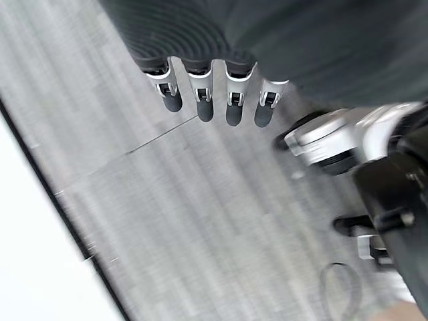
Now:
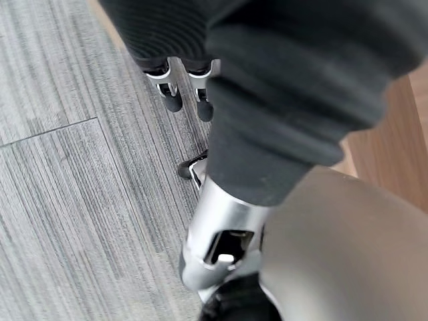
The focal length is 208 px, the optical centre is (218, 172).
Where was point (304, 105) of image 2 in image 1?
on the gripper
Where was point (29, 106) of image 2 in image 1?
[153, 114]
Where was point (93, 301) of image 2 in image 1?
[222, 254]
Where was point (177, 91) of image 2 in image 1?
on the gripper
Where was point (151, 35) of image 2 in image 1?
on the gripper
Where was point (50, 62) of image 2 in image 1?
hidden
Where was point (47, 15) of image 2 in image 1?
hidden
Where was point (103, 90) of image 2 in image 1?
hidden
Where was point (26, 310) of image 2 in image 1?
[175, 263]
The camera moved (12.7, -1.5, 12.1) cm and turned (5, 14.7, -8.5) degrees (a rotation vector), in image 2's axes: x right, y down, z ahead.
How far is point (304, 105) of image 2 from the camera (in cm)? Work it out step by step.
In image 1: it moves with the camera, so can't triangulate
Depth ≈ 5.6 cm
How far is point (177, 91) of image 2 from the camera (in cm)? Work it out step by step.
In image 1: it moves with the camera, so can't triangulate
Depth ≈ 16.1 cm
